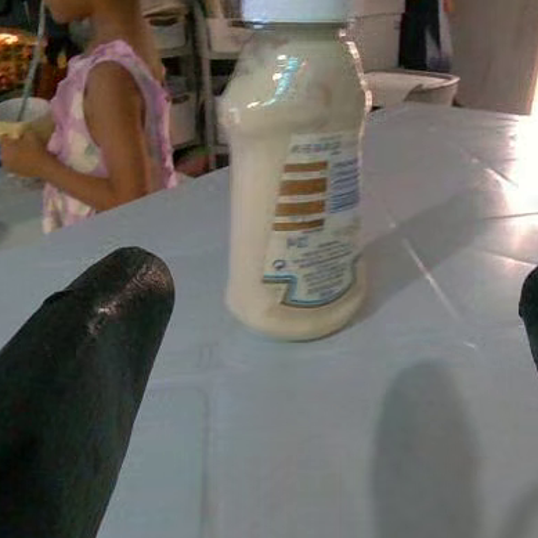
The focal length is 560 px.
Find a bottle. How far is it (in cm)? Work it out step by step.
Position in the image: (293, 154)
Endpoints: (228, 148), (361, 148)
Apparent size = 361 - 228 = 133 px
Actual size ≈ 4.8 cm
Distance from the camera = focal length * actual size / apparent size = 560 * 4.8 / 133 = 20.2 cm
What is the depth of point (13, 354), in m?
0.067
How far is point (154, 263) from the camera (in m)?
0.101
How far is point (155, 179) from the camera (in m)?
0.825
